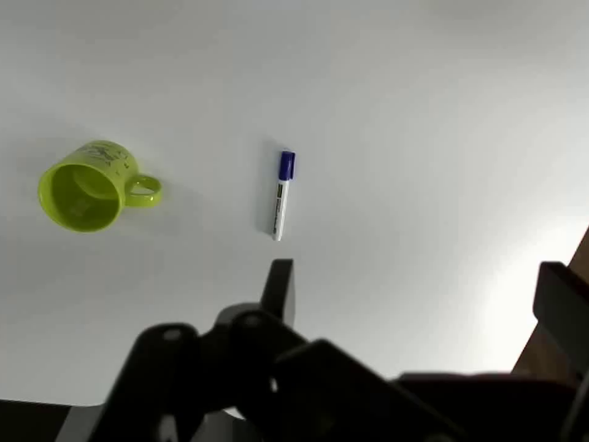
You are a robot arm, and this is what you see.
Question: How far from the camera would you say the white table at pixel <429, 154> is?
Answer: About 24.7 inches from the camera.

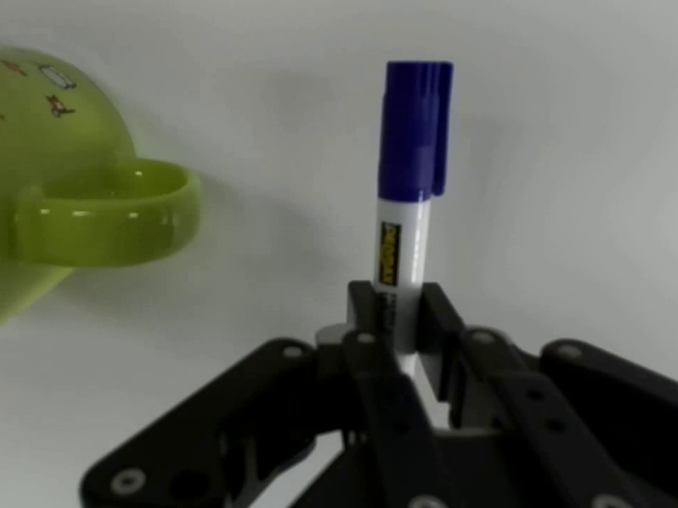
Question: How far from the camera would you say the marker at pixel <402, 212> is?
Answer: About 5.9 inches from the camera.

